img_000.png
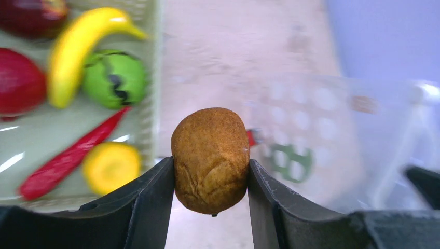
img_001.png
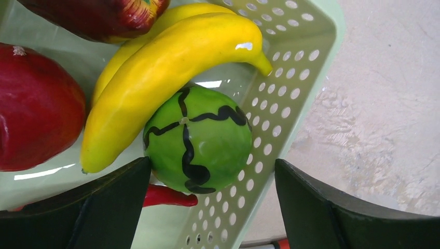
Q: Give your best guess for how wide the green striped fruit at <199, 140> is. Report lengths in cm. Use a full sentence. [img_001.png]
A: From the image, the width of the green striped fruit at <199, 140> is estimated at 6.5 centimetres.
